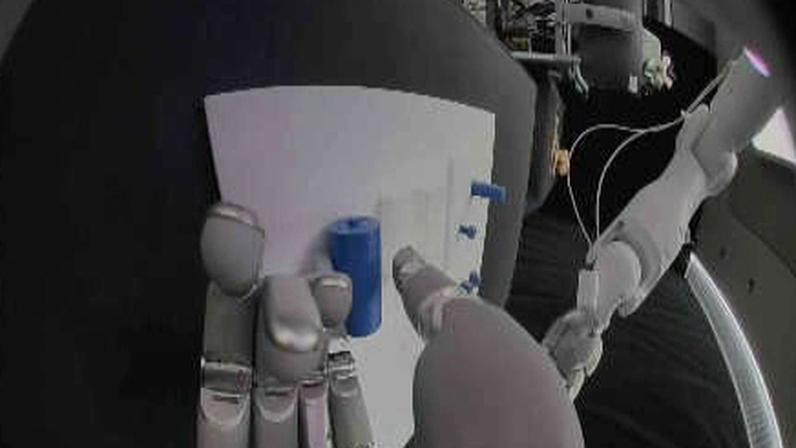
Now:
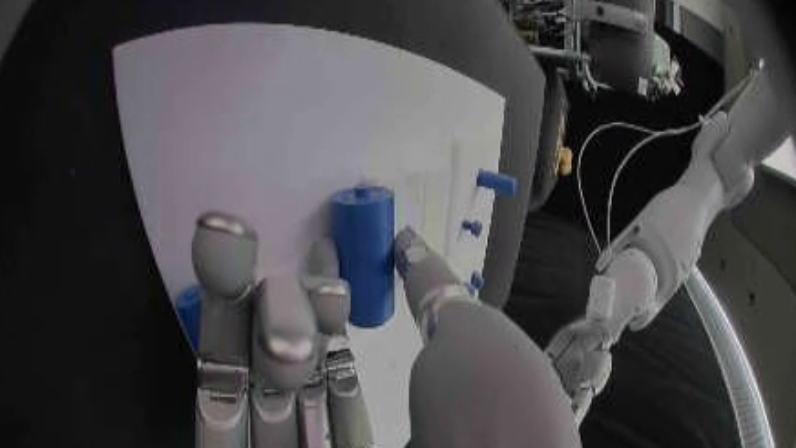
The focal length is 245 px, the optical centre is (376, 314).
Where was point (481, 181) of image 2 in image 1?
[475, 192]
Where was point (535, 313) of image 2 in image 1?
[536, 311]
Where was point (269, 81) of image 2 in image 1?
[306, 128]
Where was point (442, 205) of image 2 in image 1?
[440, 216]
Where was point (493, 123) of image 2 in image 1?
[485, 138]
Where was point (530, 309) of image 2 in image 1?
[530, 307]
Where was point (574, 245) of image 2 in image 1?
[573, 243]
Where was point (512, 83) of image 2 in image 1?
[501, 100]
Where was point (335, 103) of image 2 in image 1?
[353, 142]
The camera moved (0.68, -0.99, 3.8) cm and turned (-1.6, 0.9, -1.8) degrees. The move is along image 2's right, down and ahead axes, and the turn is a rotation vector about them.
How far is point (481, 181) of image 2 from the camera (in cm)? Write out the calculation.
Match in image 1: (475, 192)
Lens distortion: too large to triangulate
Depth by eye ≈ 23.9 cm
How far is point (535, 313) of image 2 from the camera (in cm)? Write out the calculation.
Match in image 1: (536, 311)
Lens distortion: too large to triangulate
Depth by eye ≈ 133.8 cm
